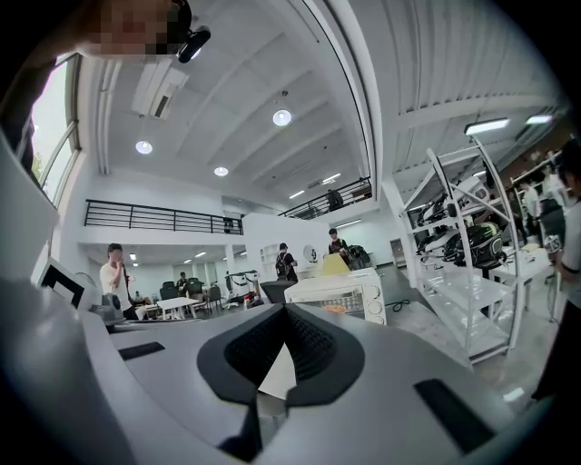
1. Camera-to-spot at column 334, row 189 range? (Unit: meters)
6.00
2. Locate the toaster oven with one point.
column 341, row 293
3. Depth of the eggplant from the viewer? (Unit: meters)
not in this picture
4. If I'm looking through this camera, how far away is the spot at column 407, row 189? (Unit: meters)
3.70
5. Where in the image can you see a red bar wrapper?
no red bar wrapper in this image
